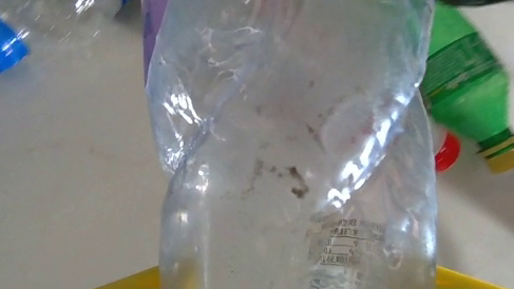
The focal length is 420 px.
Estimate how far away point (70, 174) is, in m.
0.21
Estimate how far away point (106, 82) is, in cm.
23.8
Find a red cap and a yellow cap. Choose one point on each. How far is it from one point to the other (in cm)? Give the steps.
Red cap: at (445, 151), depth ≈ 28.1 cm
Yellow cap: at (507, 154), depth ≈ 28.8 cm
Offset across the image ≈ 4.6 cm
Depth offset = 28.8 − 28.1 = 0.7 cm
Total distance = √(offset across the image² + depth offset²) = √(4.6² + 0.7²) = 4.7 cm
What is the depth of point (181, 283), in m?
0.07
